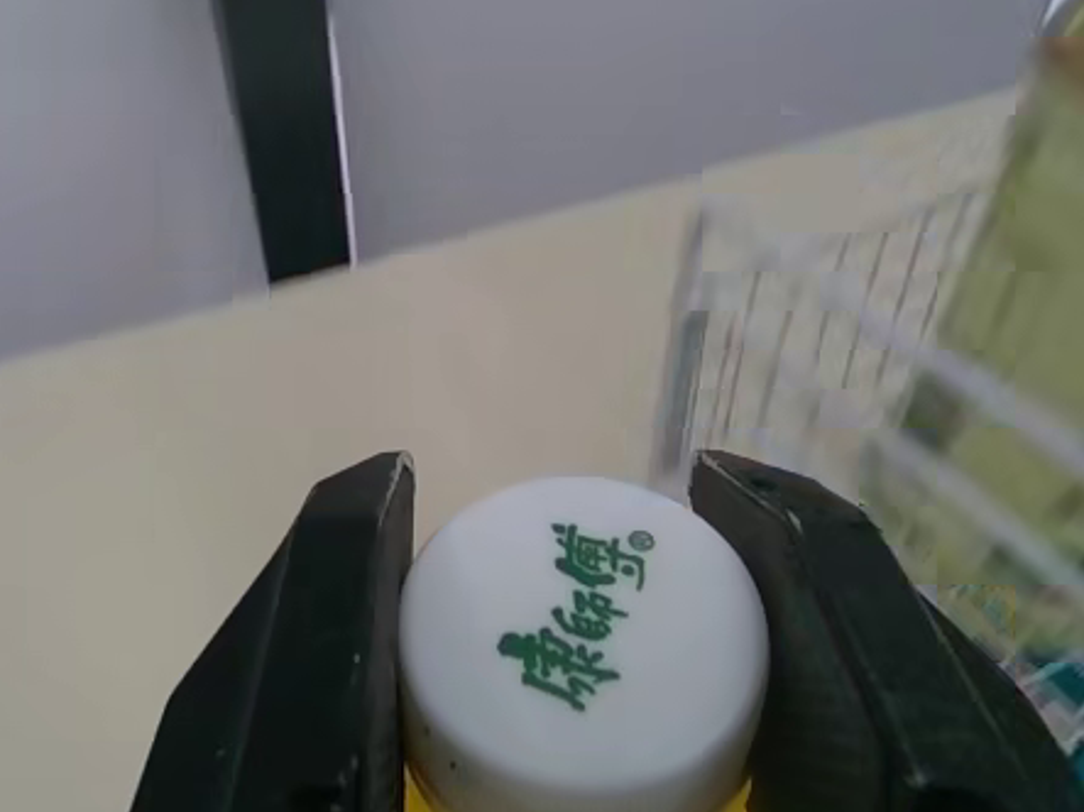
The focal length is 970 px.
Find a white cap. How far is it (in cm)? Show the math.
Position in the image: (583, 627)
Endpoints: (404, 683), (764, 683)
Apparent size = 764 - 404 = 360 px
Physical size ~ 2.8 cm
Depth = focal length * physical size / apparent size = 970 * 2.8 / 360 = 7.5 cm
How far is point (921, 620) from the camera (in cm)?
6.7
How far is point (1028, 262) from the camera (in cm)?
15.4
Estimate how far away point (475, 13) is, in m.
0.690
